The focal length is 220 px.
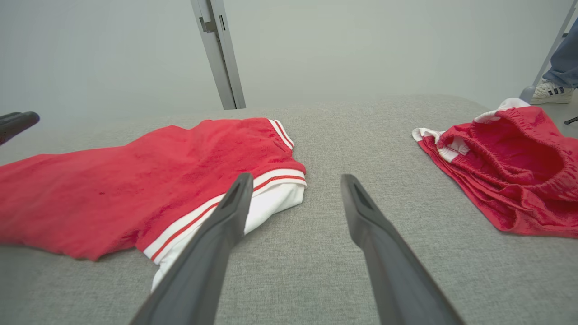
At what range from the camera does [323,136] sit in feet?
0.987

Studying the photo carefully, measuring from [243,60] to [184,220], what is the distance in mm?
568

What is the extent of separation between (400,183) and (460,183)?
56 mm

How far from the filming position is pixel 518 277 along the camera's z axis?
0.486 feet

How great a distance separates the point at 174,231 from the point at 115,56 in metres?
0.689

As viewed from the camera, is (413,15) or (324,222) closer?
(324,222)

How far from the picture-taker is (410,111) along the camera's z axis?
347 millimetres

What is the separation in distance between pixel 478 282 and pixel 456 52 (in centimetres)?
70.7

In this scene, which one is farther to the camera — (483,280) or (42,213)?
(42,213)

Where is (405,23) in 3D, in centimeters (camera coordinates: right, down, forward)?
(31.0, -36.8, 58.0)

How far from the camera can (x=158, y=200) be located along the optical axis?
200mm

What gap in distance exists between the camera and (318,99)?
2.311 ft

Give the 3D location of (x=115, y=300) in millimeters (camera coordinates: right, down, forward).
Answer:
(-130, 104, 160)

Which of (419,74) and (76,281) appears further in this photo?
(419,74)

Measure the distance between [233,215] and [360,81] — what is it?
68.6 cm

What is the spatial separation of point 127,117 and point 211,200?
0.727 m

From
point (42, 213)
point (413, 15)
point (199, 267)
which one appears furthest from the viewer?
point (413, 15)

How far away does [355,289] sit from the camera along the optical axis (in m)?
0.154

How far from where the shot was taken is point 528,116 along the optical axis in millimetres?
206

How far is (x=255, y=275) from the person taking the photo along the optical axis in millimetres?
166

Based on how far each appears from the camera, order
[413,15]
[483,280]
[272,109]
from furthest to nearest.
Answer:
[413,15] → [272,109] → [483,280]

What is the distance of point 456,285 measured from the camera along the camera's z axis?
14.9 cm

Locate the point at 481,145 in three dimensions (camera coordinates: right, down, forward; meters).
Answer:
(0.184, -0.015, 0.207)
